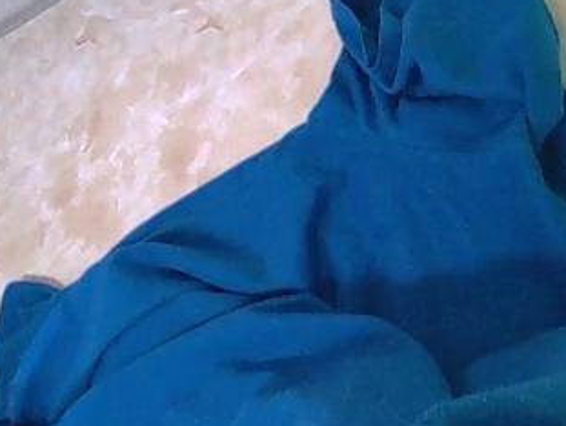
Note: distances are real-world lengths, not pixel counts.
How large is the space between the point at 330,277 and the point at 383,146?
0.07m

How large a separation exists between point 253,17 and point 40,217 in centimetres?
24.3

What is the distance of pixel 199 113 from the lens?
1.669 ft

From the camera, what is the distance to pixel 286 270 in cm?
38.1

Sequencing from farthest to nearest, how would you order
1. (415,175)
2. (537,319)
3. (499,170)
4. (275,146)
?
(275,146)
(415,175)
(499,170)
(537,319)

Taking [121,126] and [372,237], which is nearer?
[372,237]

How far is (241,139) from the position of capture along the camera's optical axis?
0.47 meters

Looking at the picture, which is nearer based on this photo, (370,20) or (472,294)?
(472,294)

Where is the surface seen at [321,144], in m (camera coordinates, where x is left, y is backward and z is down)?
(-0.023, -0.410, -0.038)

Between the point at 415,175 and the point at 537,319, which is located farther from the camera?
the point at 415,175

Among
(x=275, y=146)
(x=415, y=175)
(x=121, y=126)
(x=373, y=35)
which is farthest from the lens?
(x=121, y=126)

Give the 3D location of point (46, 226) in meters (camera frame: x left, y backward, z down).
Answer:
(0.185, -0.592, 0.012)

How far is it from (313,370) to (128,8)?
0.39 meters

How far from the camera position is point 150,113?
0.55 meters

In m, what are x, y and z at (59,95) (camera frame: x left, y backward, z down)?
(0.188, -0.641, -0.099)

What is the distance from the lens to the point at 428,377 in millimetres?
300

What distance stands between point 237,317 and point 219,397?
4.3cm

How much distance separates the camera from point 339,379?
318 mm

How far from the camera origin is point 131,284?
43.0 cm

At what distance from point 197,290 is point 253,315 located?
0.06 m

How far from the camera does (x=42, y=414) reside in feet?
1.56

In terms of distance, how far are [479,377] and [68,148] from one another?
0.42 meters

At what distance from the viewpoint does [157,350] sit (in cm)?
39.4
